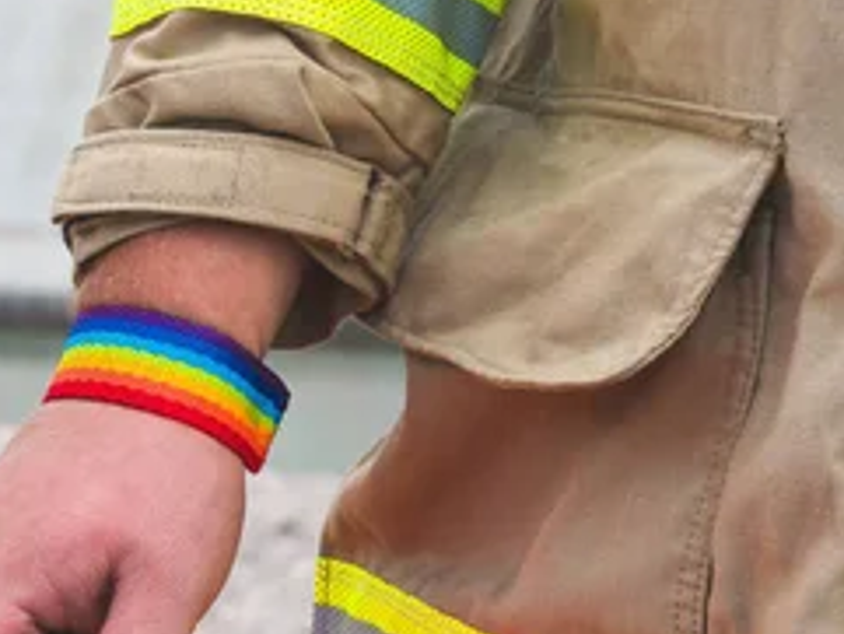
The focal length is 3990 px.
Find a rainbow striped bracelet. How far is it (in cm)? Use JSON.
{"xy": [173, 376], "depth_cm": 154.0}
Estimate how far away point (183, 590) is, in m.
1.523
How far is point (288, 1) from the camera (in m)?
1.554
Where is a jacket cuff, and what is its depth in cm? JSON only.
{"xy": [246, 194], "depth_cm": 153.0}
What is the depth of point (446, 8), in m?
1.582
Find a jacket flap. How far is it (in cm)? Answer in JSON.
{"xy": [576, 236], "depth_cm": 151.4}
